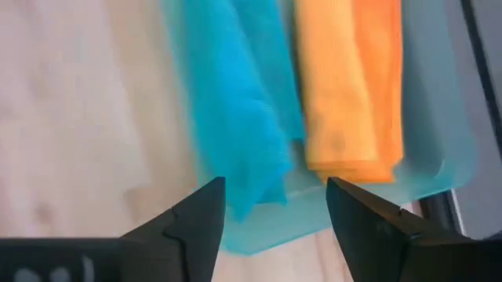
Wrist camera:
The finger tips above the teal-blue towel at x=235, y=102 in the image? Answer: no
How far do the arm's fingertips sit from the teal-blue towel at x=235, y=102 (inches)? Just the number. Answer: 2.5
